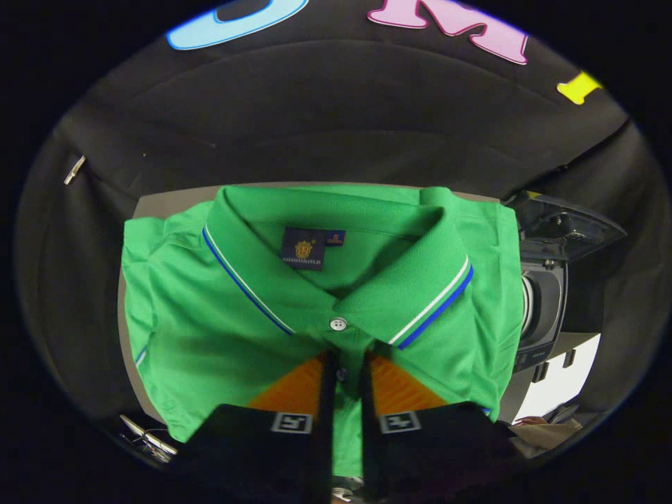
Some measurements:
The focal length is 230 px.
How far is pixel (386,225) away from the green polo shirt at (225,315)?
14.2 centimetres
How far is pixel (494,212) away from pixel (175,365)?
32.4 centimetres
How far is pixel (504,295) away from pixel (209,138)?
77.2 centimetres
How far is pixel (297,260) away from pixel (274,109)?
53.4 centimetres
Pixel (209,138) is further than pixel (297,260) by how much?
36.6 centimetres
pixel (274,109) or the green polo shirt at (225,315) nearer to camera
The green polo shirt at (225,315)
